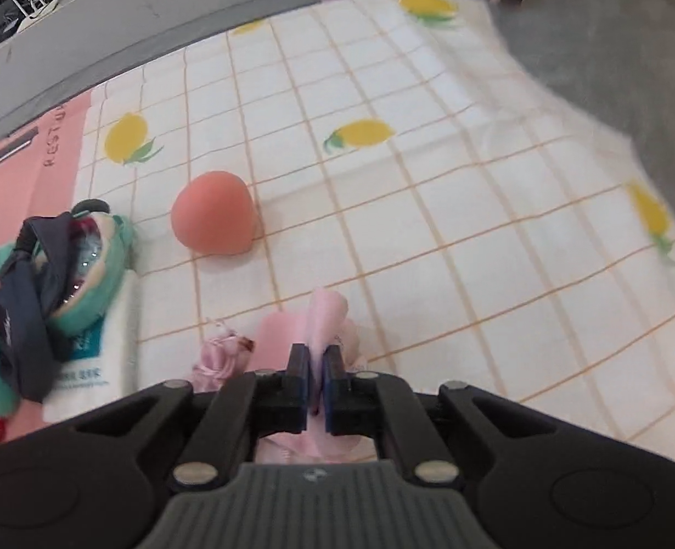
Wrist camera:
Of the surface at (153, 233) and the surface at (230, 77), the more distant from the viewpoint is the surface at (230, 77).
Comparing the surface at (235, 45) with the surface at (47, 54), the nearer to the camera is the surface at (235, 45).
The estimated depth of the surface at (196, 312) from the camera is 22.7 centimetres.
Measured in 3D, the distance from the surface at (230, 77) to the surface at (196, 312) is 22.4 centimetres.
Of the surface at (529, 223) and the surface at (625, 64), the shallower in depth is the surface at (529, 223).
